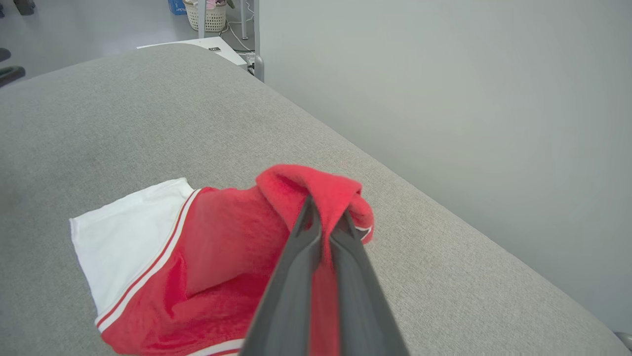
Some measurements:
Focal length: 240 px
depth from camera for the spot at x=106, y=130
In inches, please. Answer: 14.2 in from the camera.
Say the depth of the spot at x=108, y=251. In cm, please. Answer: Roughly 26.1 cm.
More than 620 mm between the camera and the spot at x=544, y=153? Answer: No
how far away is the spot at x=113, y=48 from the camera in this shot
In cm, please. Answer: It's about 119.3 cm away.
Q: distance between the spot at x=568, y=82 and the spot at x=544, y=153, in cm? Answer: Estimated: 11.9 cm.
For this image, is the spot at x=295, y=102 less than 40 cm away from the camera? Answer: No
